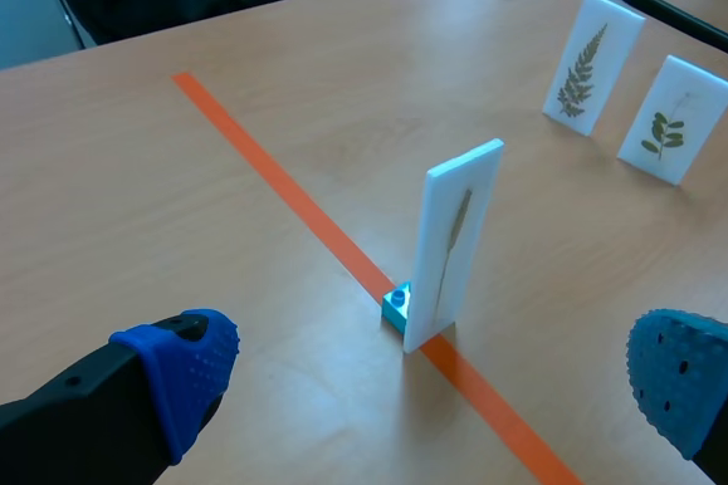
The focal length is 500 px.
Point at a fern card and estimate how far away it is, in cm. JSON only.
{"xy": [606, 29], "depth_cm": 42.4}
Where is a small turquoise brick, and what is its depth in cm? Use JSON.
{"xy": [396, 299], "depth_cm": 33.6}
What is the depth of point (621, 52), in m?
0.430
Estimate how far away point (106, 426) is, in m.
0.076
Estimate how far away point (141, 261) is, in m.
0.360
